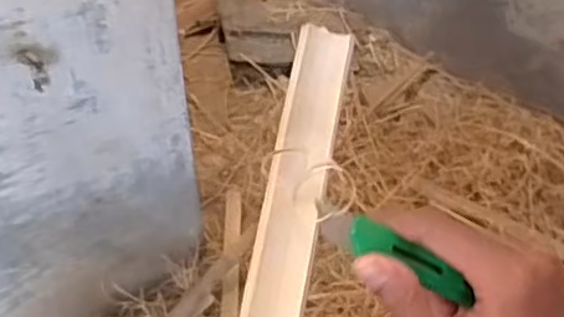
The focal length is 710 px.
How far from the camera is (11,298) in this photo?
928mm

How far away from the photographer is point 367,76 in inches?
59.94

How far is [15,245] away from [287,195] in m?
0.62

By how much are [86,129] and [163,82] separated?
11.1cm

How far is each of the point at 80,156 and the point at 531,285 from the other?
65.3 centimetres

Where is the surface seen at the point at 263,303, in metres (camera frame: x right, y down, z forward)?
(-0.008, 0.069, 0.337)

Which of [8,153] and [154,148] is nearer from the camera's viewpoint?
[8,153]

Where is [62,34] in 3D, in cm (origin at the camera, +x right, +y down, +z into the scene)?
(-22.8, -12.9, 75.2)

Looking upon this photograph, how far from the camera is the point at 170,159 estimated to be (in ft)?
3.22

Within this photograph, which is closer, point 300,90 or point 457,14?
point 300,90

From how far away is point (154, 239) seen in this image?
1059mm

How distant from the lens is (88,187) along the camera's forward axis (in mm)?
916

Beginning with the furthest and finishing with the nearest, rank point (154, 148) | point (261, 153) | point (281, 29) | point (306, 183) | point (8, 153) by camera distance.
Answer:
point (281, 29)
point (261, 153)
point (154, 148)
point (8, 153)
point (306, 183)

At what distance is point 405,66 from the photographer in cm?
151.1

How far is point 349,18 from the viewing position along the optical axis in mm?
1637

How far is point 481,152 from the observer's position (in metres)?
1.25

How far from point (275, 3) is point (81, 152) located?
0.86 metres

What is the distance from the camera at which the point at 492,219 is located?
3.802 feet

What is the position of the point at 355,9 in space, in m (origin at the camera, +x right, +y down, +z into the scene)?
(0.169, -0.340, 1.635)

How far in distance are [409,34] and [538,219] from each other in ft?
1.83

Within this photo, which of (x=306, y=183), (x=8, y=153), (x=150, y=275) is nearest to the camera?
(x=306, y=183)

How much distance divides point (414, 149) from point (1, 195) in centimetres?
74.5

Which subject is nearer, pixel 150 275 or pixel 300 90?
pixel 300 90
